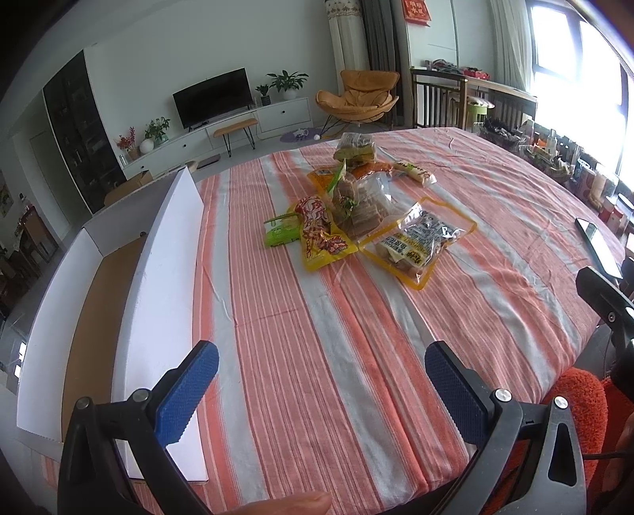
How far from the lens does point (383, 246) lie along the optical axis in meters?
0.282

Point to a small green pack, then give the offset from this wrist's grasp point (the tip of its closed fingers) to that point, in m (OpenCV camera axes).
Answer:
(281, 232), offset (-0.053, -0.092, 0.209)

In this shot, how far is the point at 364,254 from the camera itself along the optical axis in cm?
29.4

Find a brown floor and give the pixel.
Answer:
[99, 309]

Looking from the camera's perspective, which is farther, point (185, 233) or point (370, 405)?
point (185, 233)

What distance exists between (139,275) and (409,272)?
27.8 cm

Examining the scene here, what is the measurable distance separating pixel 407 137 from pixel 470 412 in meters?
0.721

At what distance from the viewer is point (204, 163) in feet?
7.355

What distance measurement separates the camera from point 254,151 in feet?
7.122

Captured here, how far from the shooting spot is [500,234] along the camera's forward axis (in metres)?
0.290

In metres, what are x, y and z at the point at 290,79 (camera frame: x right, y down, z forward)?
(-0.333, -2.178, 2.100)

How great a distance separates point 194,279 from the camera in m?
0.312

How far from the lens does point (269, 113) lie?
223.8 centimetres

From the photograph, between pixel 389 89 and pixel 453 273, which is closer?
pixel 453 273

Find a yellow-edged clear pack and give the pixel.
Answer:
(416, 242)

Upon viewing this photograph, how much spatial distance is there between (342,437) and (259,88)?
3.013 meters

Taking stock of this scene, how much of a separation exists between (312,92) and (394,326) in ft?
9.810

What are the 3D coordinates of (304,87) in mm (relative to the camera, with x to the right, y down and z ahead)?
(-182, -2144, 2231)

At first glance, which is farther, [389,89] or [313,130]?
[313,130]

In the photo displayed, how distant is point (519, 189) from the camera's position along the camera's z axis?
36.5 cm
